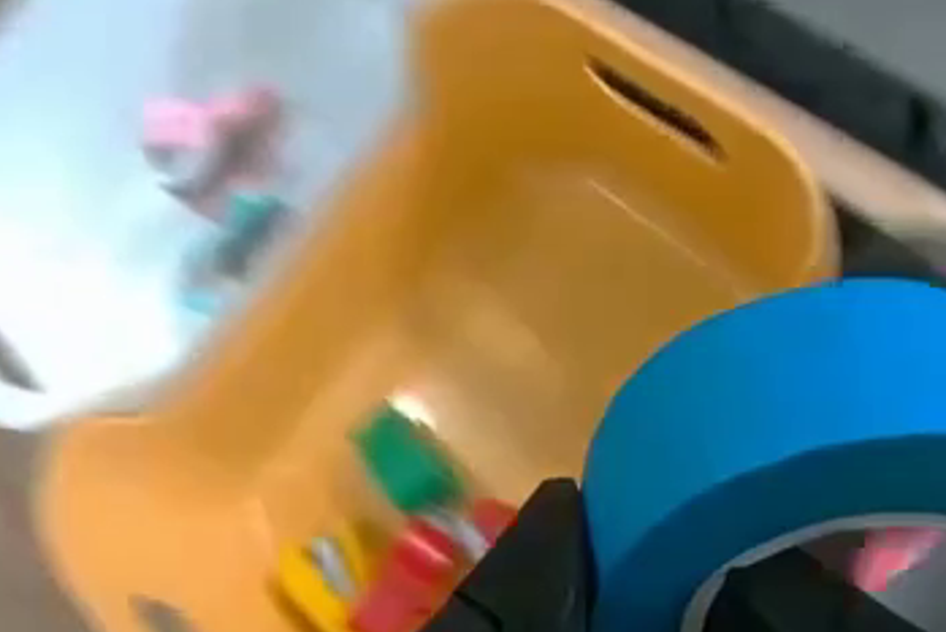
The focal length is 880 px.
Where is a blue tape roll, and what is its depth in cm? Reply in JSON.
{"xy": [855, 400], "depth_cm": 7.3}
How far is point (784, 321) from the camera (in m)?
0.084
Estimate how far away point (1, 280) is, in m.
0.325
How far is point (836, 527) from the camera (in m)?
0.077
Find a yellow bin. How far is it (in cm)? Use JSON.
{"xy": [573, 210], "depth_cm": 30.0}
